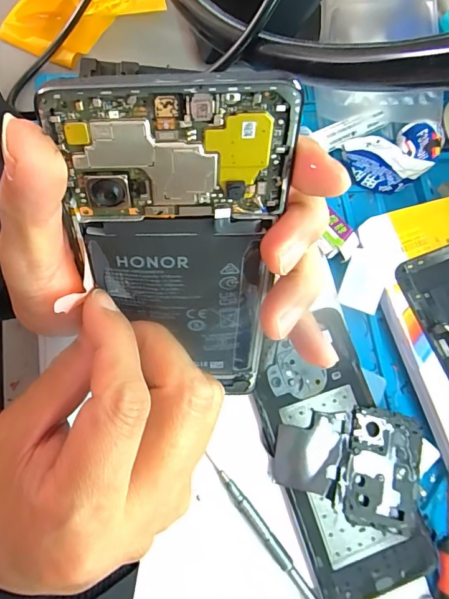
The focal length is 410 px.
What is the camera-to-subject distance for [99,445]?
0.14 m

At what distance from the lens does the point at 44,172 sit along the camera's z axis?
0.10 m

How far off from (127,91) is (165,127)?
0.051ft

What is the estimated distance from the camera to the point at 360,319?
0.31 meters

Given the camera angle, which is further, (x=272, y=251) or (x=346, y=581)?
(x=346, y=581)

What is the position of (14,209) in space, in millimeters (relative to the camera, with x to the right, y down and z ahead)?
(-62, -26, 112)

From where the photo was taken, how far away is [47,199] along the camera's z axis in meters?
0.11

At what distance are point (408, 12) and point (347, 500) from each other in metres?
0.36

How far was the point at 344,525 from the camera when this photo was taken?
0.29 meters

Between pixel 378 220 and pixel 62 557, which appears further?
pixel 378 220

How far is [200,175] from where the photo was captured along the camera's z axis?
125 millimetres

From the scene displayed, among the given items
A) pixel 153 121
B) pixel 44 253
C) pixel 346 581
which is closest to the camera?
pixel 153 121

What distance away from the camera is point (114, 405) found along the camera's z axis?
0.14 metres

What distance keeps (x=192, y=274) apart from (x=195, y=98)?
0.07m

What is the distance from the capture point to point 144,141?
0.11 m

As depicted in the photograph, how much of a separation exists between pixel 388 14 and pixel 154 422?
0.36 m

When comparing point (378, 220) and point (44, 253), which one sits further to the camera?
point (378, 220)

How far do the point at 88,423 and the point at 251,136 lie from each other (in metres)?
0.10

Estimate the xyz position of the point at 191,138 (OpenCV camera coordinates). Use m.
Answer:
(-0.010, -0.048, 0.115)

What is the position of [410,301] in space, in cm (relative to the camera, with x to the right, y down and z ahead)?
(12.2, -0.3, 29.8)

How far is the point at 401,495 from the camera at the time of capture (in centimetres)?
29.1

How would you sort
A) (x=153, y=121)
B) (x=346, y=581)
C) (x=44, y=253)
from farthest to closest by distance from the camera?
(x=346, y=581)
(x=44, y=253)
(x=153, y=121)

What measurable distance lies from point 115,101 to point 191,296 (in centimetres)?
8.0
